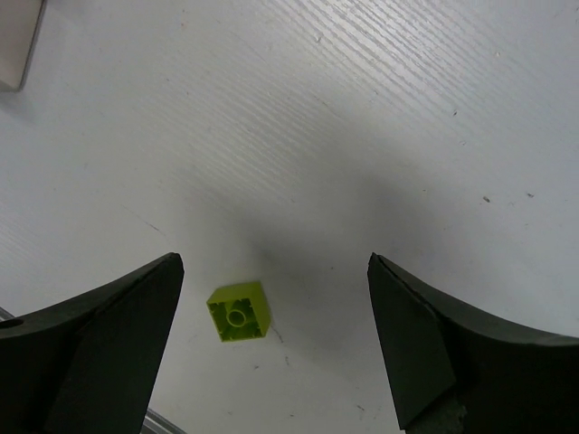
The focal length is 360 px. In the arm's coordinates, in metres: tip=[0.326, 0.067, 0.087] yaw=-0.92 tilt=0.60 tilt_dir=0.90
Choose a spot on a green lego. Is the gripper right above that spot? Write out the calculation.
Green lego: pixel (238, 306)
Spot straight below the gripper: (300, 213)
Error right in the picture ≈ -0.037 m
Error up in the picture ≈ -0.061 m
Picture right, in the arm's axes = (cos(yaw), sin(yaw)) = (cos(-0.92), sin(-0.92)) = (0.606, -0.796)
Picture up, in the arm's axes = (-sin(yaw), cos(yaw)) = (0.796, 0.606)
Move = error right · picture right + error up · picture up = -0.037 · (0.606, -0.796) + (-0.061) · (0.796, 0.606) = (-0.071, -0.008) m
New position = tip + move = (0.326, 0.067) + (-0.071, -0.008) = (0.255, 0.059) m
Length of the move = √((-0.071)² + (-0.008)²) = 0.071 m
Lined up (within 0.02 m)? 0.071 ≥ 0.02, so no
